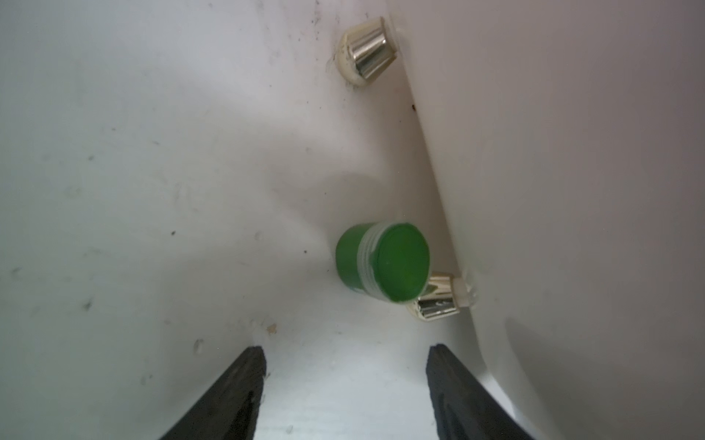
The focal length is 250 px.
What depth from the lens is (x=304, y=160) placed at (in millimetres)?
117

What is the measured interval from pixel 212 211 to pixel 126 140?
35mm

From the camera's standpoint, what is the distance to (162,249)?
8.9 cm

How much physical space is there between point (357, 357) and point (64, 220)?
4.88 inches

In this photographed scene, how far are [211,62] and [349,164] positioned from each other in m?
0.072

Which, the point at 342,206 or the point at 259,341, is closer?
the point at 259,341

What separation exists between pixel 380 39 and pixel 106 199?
12.7 cm

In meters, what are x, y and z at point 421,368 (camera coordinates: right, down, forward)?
(0.039, 0.081, 0.145)

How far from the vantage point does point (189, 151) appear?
0.094 metres

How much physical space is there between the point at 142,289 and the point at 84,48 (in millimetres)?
79

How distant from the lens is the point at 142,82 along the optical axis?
0.290ft

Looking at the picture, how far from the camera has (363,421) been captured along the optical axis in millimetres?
124

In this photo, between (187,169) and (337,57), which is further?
(337,57)

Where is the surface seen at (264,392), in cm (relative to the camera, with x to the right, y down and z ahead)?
(-3.7, 6.7, 10.3)

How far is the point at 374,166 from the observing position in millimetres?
137

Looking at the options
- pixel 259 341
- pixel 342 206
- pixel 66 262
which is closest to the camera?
pixel 66 262

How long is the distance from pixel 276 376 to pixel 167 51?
130 millimetres

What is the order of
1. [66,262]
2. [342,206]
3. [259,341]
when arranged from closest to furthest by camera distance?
1. [66,262]
2. [259,341]
3. [342,206]

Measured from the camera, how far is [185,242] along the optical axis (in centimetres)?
9.2

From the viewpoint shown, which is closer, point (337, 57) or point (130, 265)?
point (130, 265)

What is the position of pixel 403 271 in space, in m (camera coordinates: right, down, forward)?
(0.020, 0.019, 0.099)

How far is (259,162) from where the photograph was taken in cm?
10.7

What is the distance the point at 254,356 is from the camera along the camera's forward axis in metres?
0.087
